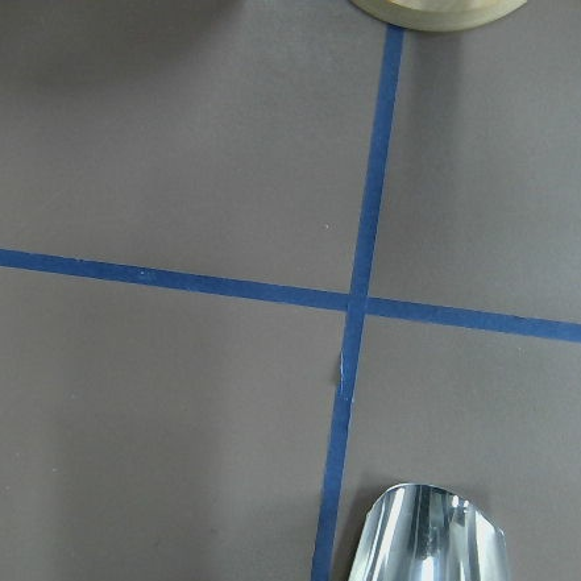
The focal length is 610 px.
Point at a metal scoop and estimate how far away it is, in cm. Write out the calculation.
Location: (422, 560)
Edge pixels: (353, 557), (507, 557)
Size in pixels = 507 - 353 = 154 px
Physical size: about 8.2 cm
Distance from the camera = focal length * physical size / size in pixels = 610 * 8.2 / 154 = 32.5 cm
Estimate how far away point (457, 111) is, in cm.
34.0
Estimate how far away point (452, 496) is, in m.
0.33
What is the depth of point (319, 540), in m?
0.34
